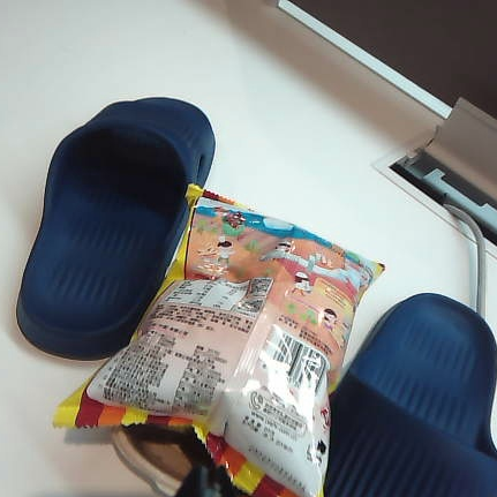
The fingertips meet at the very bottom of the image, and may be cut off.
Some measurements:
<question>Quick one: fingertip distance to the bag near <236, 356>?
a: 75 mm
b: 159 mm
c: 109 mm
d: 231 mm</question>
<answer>b: 159 mm</answer>
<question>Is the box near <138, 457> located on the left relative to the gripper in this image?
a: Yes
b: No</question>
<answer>a: Yes</answer>
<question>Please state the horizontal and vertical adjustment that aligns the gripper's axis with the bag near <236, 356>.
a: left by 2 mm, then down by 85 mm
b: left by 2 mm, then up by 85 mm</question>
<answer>a: left by 2 mm, then down by 85 mm</answer>
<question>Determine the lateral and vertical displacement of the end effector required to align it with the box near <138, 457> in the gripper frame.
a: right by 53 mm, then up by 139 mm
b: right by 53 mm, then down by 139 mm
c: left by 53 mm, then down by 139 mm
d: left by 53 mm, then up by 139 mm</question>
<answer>c: left by 53 mm, then down by 139 mm</answer>
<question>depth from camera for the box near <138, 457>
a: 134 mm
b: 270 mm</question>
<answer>b: 270 mm</answer>
